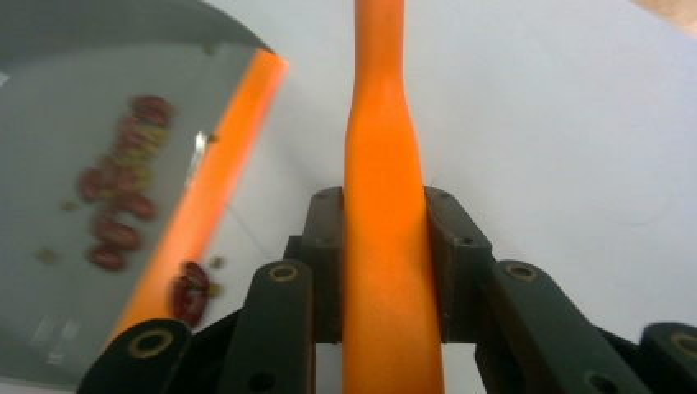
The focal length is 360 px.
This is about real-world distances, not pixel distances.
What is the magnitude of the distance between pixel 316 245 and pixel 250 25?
18.7 cm

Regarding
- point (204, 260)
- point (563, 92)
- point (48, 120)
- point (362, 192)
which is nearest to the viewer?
point (362, 192)

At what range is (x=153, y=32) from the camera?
0.20 meters

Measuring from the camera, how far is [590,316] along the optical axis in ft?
0.50

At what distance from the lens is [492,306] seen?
69mm

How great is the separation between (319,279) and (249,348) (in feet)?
0.09

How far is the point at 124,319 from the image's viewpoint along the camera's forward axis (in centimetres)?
14.1

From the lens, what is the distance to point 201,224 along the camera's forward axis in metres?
0.16

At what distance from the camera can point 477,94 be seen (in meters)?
0.20

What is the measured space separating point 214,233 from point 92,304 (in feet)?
0.18

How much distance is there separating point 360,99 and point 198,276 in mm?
100

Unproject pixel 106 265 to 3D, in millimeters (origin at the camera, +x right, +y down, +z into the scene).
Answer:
(-103, 29, 151)

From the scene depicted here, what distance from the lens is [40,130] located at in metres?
0.18

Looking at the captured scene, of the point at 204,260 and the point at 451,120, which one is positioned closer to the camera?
the point at 204,260

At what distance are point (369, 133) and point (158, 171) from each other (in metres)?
0.12

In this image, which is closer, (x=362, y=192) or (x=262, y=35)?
(x=362, y=192)

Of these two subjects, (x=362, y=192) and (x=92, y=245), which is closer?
(x=362, y=192)

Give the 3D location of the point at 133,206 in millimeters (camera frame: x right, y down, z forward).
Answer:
(-98, 4, 163)

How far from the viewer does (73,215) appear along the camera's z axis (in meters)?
0.16

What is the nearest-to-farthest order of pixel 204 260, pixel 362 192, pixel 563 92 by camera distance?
pixel 362 192 → pixel 204 260 → pixel 563 92

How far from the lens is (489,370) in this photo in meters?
0.07

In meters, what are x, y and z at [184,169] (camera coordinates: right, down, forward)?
(-0.079, -0.013, 0.172)
